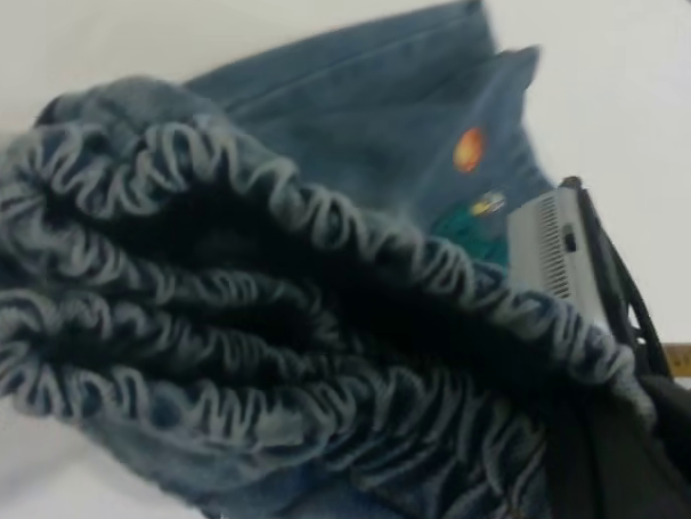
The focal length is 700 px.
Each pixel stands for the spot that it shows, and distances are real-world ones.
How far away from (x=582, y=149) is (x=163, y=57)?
0.29 m

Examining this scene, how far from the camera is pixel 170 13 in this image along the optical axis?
0.29m

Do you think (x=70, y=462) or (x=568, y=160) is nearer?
(x=70, y=462)

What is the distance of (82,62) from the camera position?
0.27m

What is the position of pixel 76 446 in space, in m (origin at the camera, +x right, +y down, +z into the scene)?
(-0.102, 0.071, 0.266)

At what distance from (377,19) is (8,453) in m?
0.26

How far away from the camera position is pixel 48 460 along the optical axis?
260 mm

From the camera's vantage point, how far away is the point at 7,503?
252mm

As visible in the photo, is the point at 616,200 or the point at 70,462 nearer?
the point at 70,462

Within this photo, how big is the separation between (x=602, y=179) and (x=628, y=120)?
0.06 meters

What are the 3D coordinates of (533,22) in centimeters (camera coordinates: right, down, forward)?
(11.9, -15.1, 45.0)

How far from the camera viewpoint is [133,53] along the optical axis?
28.5cm

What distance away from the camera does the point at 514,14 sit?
440mm

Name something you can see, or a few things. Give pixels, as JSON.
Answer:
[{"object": "waistband", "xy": [260, 207]}]

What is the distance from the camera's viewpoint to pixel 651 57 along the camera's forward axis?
0.53m

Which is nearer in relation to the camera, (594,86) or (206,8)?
(206,8)

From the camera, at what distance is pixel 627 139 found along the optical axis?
0.50 meters

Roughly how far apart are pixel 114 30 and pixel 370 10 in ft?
0.45
